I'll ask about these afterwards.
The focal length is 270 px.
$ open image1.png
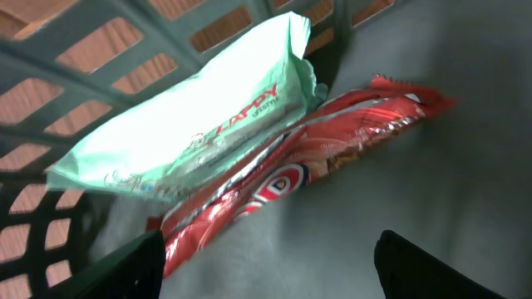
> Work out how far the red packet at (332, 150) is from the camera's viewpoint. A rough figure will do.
It's 14 centimetres away.
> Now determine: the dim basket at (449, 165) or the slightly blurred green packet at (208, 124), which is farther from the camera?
The dim basket is the farther one.
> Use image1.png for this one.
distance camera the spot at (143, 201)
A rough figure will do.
It's roughly 18 centimetres from the lens.
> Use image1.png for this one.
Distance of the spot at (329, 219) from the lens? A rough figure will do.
About 16 centimetres.
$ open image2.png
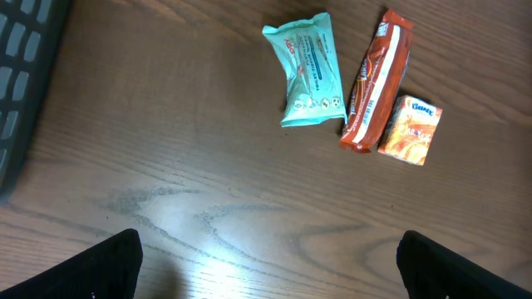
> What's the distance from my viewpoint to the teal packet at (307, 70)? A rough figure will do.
29 centimetres or so.
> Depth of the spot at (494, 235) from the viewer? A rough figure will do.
It's about 39 centimetres away.
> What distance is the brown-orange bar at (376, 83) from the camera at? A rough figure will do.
That's 31 centimetres.
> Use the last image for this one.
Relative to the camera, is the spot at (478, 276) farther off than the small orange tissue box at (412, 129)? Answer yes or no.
No
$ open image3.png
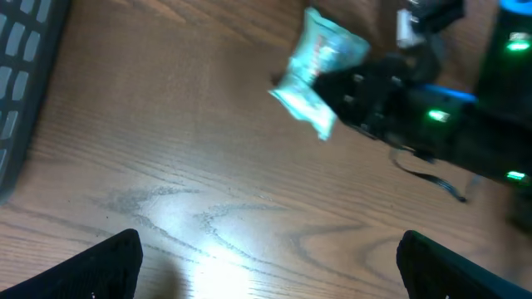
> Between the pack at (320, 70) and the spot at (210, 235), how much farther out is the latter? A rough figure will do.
Around 4 centimetres deeper.
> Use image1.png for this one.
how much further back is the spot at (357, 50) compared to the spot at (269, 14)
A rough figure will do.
Around 6 centimetres deeper.
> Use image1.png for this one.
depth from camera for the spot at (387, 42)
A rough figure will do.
Looks like 16 centimetres.
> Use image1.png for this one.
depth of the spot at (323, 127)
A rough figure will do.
I'd estimate 13 centimetres.
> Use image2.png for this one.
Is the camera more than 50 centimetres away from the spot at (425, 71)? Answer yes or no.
No
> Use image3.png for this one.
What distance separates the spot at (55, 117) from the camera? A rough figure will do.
Somewhere near 29 centimetres.
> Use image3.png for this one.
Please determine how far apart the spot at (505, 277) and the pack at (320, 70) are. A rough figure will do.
Roughly 42 centimetres.
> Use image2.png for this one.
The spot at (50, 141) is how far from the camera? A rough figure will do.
29 centimetres, roughly.
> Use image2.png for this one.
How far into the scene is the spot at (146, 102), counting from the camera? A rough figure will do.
Around 30 centimetres.
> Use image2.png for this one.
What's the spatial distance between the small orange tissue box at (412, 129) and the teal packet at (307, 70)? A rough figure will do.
Somewhere around 15 centimetres.
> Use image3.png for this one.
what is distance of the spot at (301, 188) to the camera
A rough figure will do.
Roughly 34 centimetres.
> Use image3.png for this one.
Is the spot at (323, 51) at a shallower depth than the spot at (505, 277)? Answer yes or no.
Yes
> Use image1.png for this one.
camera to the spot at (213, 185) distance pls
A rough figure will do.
Its depth is about 14 centimetres.
